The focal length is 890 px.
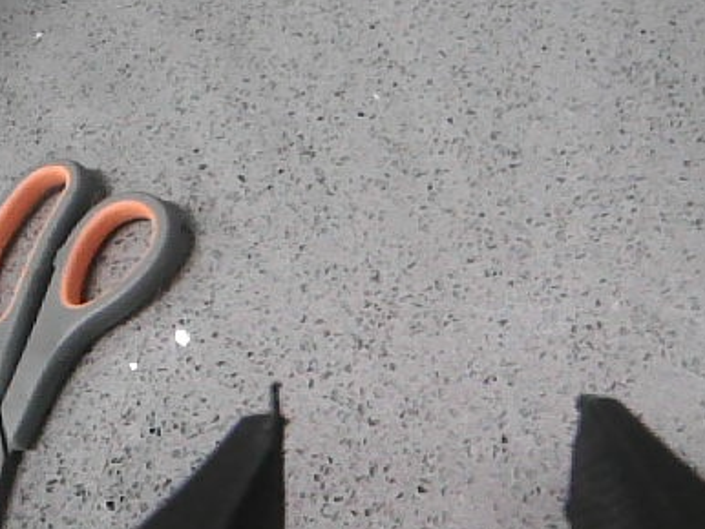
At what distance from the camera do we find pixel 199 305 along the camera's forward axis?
30.8 centimetres

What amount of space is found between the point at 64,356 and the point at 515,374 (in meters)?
0.15

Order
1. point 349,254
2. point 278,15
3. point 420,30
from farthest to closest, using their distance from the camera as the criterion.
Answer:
point 278,15 → point 420,30 → point 349,254

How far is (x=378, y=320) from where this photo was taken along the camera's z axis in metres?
0.28

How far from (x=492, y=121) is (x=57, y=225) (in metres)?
0.16

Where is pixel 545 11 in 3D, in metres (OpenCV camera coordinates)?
(0.072, -0.095, 0.328)

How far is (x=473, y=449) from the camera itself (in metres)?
0.26

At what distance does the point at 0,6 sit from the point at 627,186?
0.29m

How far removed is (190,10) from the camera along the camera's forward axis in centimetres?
38.1

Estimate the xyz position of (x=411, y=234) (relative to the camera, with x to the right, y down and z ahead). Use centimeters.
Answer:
(2.0, -1.0, 29.7)

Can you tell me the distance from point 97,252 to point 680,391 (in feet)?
0.67

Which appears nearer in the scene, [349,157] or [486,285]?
[486,285]

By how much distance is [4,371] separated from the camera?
0.31 meters

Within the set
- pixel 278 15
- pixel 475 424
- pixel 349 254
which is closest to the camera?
pixel 475 424

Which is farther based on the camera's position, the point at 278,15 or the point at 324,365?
the point at 278,15

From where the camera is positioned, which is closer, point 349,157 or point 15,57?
point 349,157

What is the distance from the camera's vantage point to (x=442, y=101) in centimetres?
32.1

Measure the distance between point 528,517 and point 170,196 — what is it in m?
0.17

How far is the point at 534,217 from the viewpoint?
0.29 metres

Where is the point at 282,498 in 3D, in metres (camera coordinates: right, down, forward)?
(-0.008, 0.027, 0.104)

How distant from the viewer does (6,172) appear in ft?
1.19

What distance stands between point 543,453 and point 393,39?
0.563 ft

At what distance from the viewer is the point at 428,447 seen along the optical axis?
0.26 metres
